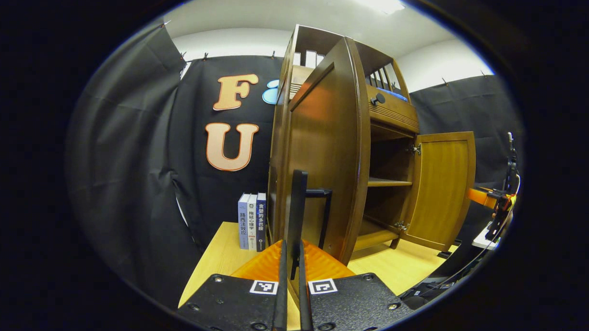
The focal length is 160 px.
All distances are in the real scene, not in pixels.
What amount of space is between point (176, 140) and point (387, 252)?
1.258 meters

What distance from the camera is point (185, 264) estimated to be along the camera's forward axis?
57.9cm

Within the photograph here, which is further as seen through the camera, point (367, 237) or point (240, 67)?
point (240, 67)

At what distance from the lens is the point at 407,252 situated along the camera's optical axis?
17.25 inches

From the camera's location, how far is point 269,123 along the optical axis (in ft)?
2.721

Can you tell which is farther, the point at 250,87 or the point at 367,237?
the point at 250,87

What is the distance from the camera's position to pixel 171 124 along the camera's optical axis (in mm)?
643

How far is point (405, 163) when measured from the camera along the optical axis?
1.716ft

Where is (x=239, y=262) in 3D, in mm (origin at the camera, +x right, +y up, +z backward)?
(-190, -380, -407)

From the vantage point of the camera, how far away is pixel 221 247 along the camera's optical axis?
0.476 m

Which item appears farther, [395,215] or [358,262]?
[395,215]

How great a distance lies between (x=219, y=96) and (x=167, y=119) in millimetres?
354

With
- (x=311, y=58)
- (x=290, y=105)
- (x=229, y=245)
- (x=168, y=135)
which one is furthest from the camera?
(x=168, y=135)

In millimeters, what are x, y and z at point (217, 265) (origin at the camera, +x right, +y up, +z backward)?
(-247, -369, -348)

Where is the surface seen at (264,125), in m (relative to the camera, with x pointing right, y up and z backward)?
(-0.170, 0.253, -0.826)

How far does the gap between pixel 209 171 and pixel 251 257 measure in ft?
1.951

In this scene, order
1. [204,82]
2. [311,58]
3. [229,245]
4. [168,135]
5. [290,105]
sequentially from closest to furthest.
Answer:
1. [290,105]
2. [311,58]
3. [229,245]
4. [168,135]
5. [204,82]

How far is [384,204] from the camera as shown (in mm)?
642

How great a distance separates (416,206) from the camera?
1.448ft

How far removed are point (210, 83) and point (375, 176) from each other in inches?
46.07

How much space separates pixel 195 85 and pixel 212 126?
1.293 feet

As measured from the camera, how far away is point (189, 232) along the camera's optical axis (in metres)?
0.719

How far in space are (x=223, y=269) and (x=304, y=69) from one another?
0.731 metres
